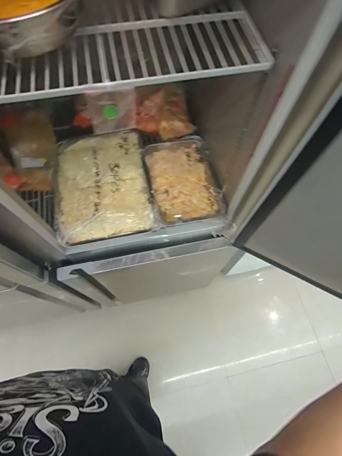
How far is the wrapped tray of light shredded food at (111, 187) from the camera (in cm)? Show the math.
Opposite edges: (90, 136), (109, 238)
Actual span ≈ 30.8 cm
Span in the image = √((109 − 90)² + (238 − 136)²) = 104 px
Focal length ≈ 260 px
Distance = focal length × actual span ÷ span in the image = 260 × 30.8 ÷ 104 = 77.0 cm
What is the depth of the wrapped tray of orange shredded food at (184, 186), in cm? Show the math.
Opposite edges: (174, 140), (195, 220)
Actual span ≈ 25.6 cm
Span in the image = √((195 − 174)² + (220 − 140)²) = 83 px
Distance = focal length × actual span ÷ span in the image = 260 × 25.6 ÷ 83 = 80.2 cm
